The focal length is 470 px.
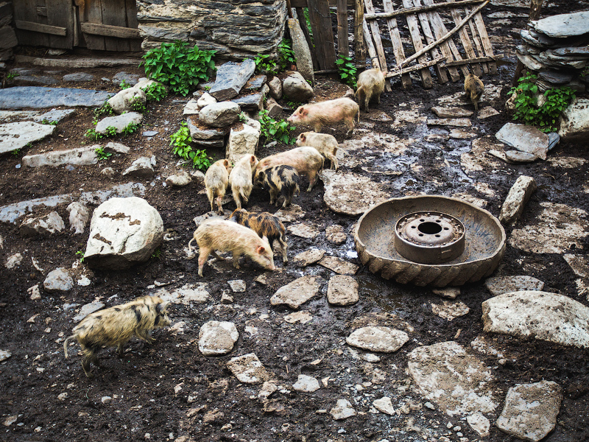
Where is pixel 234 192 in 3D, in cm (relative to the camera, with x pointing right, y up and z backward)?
(-78, 37, -613)

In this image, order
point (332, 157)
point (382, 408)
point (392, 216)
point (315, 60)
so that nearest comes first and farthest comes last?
point (382, 408)
point (392, 216)
point (332, 157)
point (315, 60)

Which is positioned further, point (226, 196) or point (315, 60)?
point (315, 60)

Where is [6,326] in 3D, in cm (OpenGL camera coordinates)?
(-286, -105, -463)

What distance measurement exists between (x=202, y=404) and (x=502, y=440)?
2.32 m

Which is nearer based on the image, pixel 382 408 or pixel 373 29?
pixel 382 408

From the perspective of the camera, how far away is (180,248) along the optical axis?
5.67m

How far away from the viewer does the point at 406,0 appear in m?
10.4

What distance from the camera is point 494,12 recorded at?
43.2 ft

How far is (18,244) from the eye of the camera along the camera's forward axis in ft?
18.1

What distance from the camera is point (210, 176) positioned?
20.0 ft

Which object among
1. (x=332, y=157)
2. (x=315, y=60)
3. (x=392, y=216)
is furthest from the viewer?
(x=315, y=60)

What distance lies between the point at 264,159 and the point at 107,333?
349cm

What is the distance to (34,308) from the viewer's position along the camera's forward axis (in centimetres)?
483

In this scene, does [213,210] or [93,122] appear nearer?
[213,210]

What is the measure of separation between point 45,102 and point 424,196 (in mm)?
6551

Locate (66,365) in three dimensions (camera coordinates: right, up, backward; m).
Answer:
(-2.07, -1.31, -4.22)

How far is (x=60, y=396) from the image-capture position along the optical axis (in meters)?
3.91

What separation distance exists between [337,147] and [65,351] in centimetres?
479

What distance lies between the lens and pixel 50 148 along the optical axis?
23.0ft

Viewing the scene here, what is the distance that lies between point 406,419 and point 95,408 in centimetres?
251

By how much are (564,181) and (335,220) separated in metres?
3.42

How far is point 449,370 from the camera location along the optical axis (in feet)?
13.4
